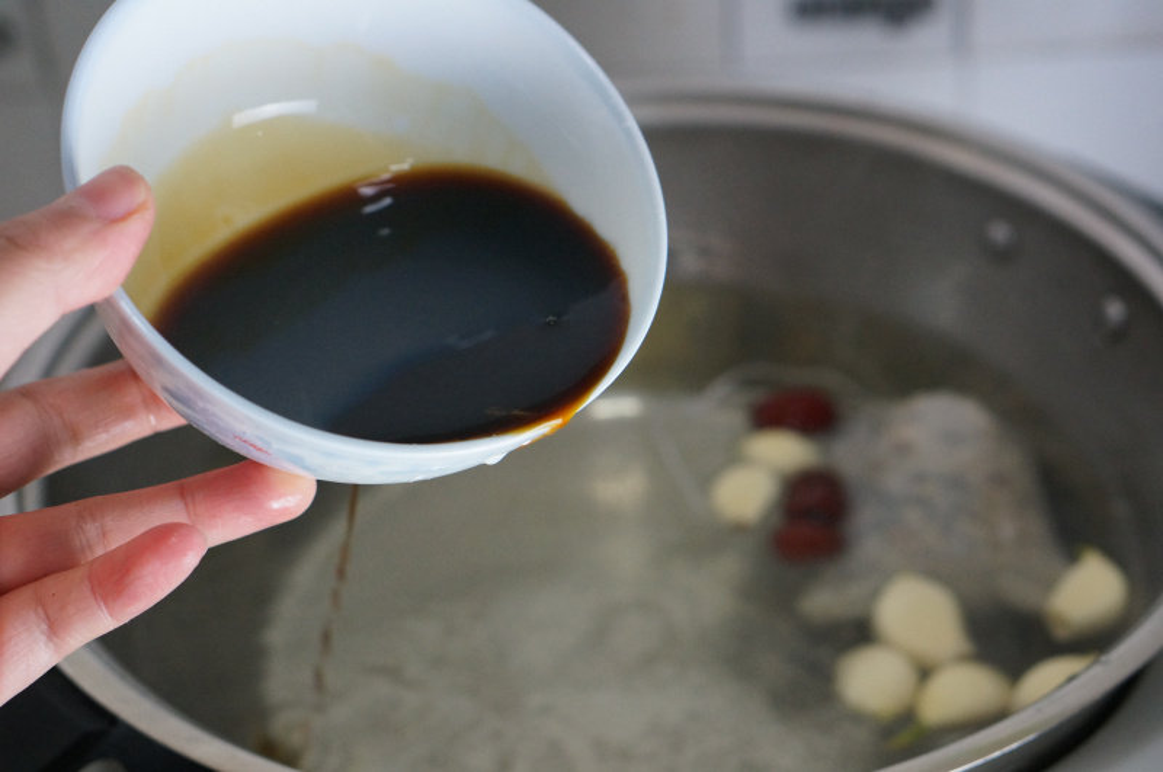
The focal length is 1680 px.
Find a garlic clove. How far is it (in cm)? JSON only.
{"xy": [920, 620], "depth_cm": 42.2}
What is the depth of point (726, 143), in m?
0.47
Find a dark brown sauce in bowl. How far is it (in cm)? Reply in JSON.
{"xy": [409, 310], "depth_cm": 30.2}
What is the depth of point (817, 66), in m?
0.55
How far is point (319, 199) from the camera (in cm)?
31.8
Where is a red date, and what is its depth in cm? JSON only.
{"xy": [795, 410], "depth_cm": 48.8}
